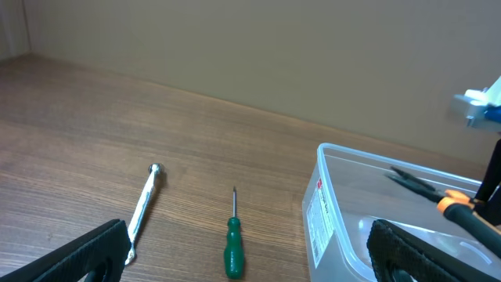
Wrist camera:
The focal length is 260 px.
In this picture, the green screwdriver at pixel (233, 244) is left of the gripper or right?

left

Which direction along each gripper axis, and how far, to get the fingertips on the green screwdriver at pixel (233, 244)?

left 0.7 inches, down 5.7 inches, forward 4.8 inches

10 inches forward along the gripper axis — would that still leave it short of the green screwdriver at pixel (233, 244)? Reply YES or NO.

NO

